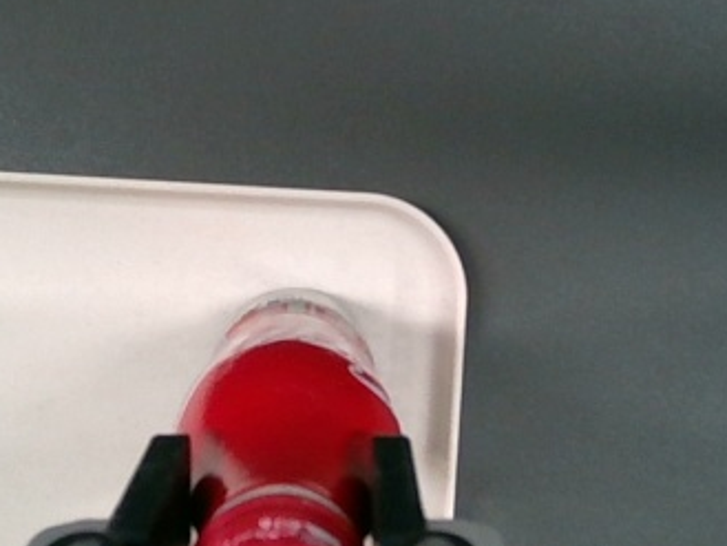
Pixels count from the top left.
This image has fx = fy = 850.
Find the coke bottle and give the pixel. Answer: <279, 513>
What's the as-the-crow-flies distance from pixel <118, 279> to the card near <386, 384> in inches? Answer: I can't tell, because I don't see any card.
